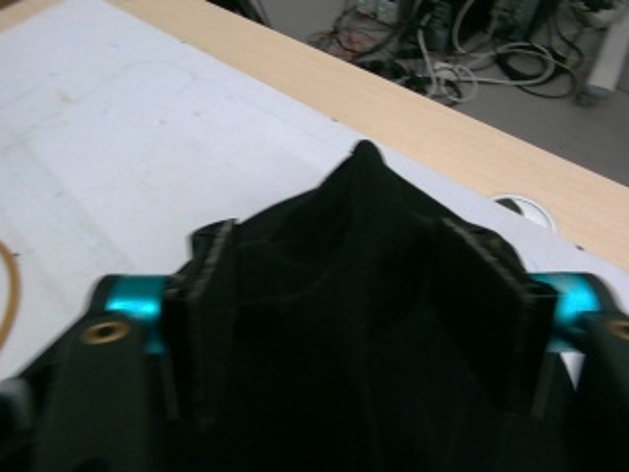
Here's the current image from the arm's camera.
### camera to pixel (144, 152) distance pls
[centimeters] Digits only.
34.3

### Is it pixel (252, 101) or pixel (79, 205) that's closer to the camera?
pixel (79, 205)

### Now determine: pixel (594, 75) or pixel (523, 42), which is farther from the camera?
pixel (523, 42)

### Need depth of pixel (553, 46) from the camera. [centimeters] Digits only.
150.3

